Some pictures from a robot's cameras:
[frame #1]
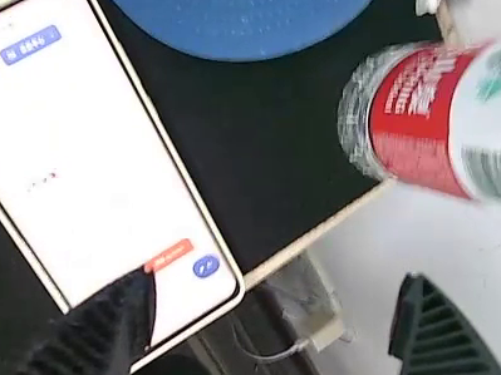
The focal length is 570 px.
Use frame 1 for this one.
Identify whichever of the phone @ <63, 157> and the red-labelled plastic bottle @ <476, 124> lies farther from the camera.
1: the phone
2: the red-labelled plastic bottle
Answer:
1
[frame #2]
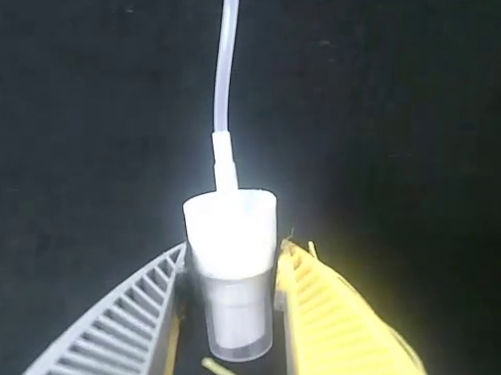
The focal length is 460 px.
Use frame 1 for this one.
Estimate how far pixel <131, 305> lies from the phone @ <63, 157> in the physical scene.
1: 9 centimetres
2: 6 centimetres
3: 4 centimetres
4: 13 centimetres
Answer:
4
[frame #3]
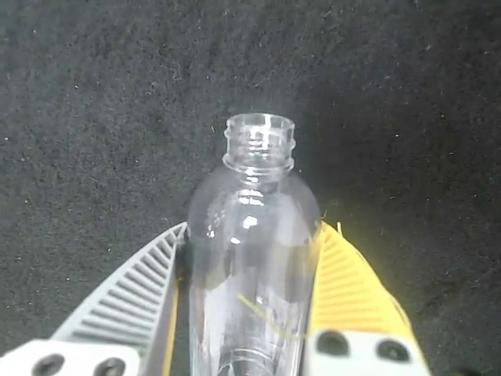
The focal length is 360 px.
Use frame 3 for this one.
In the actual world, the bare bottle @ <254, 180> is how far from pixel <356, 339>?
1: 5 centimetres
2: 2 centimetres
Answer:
1
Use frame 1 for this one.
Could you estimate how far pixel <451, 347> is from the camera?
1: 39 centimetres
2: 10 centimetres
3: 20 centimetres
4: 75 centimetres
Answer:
2
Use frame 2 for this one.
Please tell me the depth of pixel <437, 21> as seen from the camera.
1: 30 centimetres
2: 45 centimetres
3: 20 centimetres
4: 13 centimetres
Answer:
3
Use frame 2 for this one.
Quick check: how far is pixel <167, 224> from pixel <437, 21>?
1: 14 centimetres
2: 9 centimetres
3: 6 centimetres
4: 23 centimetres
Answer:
1
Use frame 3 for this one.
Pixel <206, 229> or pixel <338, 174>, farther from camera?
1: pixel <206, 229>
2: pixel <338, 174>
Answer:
2
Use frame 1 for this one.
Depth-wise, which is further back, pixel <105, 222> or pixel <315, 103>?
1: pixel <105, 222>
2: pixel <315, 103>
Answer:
2
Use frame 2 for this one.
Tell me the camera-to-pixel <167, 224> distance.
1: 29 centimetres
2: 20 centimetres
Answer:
2
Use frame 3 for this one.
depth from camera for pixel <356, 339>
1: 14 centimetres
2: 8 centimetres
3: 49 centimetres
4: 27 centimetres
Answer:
2
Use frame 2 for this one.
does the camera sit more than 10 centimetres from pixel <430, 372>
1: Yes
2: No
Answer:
1
